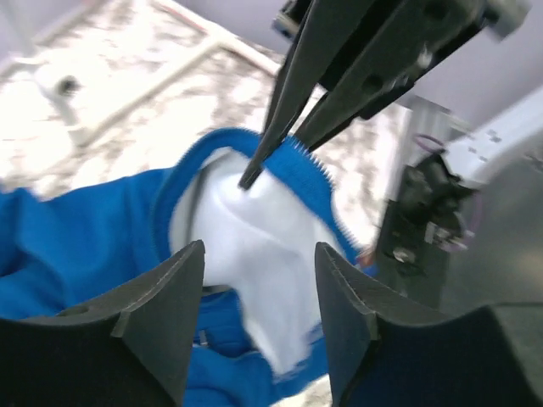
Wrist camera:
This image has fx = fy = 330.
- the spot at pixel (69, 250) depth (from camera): 33 centimeters
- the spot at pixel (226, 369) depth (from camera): 40 centimeters
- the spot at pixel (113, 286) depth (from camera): 34 centimeters
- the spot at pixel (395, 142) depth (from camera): 68 centimeters
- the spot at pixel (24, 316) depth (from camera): 35 centimeters
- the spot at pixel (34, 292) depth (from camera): 37 centimeters
